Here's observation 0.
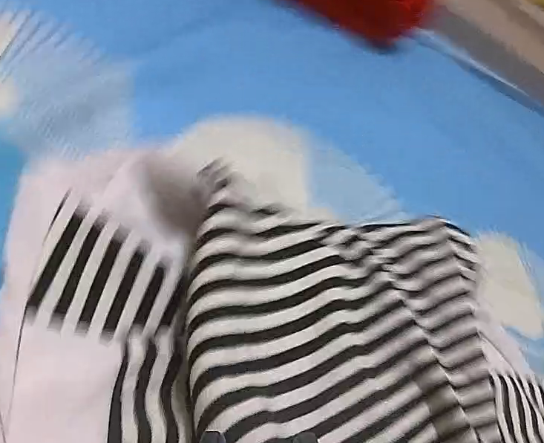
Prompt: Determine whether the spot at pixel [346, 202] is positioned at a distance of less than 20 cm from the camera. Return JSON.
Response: {"result": false}

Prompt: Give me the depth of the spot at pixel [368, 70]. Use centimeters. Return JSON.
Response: {"result_cm": 67.0}

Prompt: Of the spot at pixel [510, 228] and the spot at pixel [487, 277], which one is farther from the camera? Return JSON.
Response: {"result": "spot at pixel [510, 228]"}

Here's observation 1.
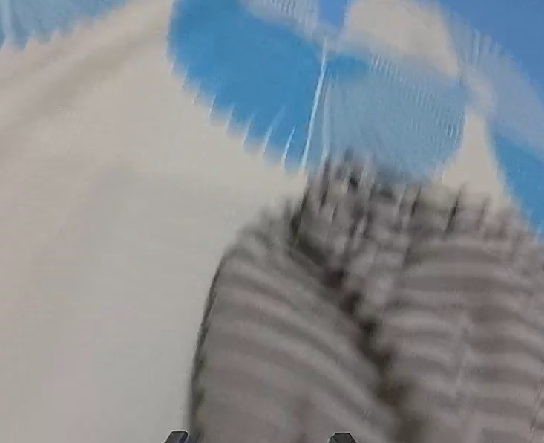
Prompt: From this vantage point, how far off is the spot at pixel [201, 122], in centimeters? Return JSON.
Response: {"result_cm": 34.5}

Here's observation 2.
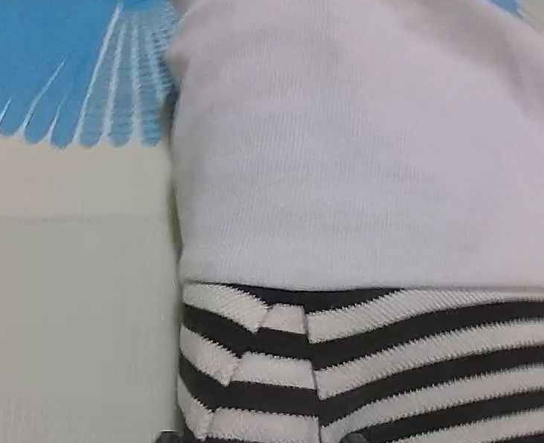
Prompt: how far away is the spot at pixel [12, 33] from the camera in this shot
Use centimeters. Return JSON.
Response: {"result_cm": 28.2}

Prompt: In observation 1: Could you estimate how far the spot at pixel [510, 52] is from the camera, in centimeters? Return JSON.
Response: {"result_cm": 59.6}

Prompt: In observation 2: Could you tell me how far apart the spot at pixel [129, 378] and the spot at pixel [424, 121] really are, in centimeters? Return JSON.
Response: {"result_cm": 15.1}

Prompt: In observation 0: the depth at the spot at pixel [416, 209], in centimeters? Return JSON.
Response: {"result_cm": 52.7}

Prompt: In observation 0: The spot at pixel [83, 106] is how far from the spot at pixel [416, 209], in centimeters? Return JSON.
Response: {"result_cm": 31.9}

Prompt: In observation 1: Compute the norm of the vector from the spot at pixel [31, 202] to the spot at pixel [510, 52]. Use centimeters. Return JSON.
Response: {"result_cm": 55.4}

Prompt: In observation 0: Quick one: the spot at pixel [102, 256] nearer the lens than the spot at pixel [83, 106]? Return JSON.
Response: {"result": true}

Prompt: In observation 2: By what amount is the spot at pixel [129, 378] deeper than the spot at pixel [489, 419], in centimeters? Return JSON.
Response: {"result_cm": 4.7}

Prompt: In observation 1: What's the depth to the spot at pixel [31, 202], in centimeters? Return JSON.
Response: {"result_cm": 27.3}

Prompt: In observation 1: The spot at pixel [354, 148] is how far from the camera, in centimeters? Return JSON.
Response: {"result_cm": 39.1}

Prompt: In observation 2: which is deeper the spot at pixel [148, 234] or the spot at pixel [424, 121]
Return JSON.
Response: {"result": "spot at pixel [148, 234]"}

